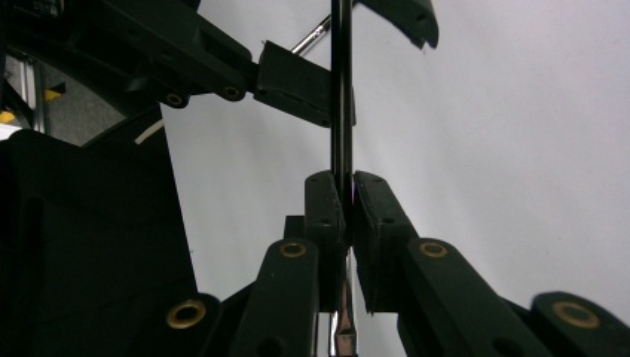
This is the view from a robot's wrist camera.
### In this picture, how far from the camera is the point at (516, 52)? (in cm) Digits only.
19

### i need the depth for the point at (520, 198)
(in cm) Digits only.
18

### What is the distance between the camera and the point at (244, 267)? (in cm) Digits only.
20

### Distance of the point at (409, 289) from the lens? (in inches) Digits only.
3

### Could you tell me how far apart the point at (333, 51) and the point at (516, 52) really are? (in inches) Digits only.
6

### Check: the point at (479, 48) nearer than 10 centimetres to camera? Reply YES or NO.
NO.

